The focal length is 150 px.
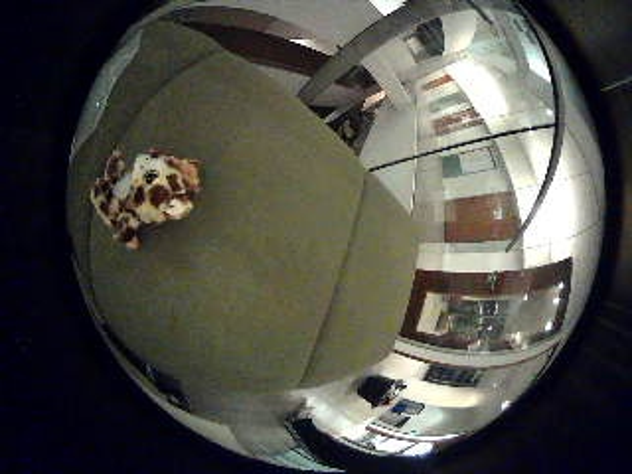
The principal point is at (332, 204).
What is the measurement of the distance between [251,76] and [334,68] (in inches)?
178.04

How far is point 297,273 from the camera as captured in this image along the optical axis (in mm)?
271

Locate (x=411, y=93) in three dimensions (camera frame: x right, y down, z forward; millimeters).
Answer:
(2509, -3511, 3823)

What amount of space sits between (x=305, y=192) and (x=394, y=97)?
5039 millimetres

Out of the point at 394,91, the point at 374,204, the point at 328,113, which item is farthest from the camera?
the point at 328,113

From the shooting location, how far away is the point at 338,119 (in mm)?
5177

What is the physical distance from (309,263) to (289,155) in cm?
23.0

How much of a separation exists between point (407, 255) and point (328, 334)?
501 mm

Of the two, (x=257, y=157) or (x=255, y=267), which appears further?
(x=257, y=157)

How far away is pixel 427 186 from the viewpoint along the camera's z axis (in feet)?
6.893

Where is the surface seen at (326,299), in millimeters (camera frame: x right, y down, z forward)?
(-20, 231, 310)

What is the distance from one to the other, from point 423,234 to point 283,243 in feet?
6.519

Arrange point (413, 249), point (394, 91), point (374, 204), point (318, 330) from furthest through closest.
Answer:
1. point (394, 91)
2. point (413, 249)
3. point (374, 204)
4. point (318, 330)

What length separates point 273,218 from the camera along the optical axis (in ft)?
0.842

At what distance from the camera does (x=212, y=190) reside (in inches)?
7.50

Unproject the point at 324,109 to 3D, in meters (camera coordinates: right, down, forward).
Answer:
(-0.397, -3.538, 5.181)

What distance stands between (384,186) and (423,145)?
290.0 cm

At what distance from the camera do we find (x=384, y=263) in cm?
48.1

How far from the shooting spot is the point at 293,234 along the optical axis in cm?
27.9

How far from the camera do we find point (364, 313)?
0.389 metres

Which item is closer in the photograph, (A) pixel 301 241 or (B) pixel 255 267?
(B) pixel 255 267

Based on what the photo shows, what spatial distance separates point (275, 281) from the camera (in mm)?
240

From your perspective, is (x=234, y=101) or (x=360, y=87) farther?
(x=360, y=87)
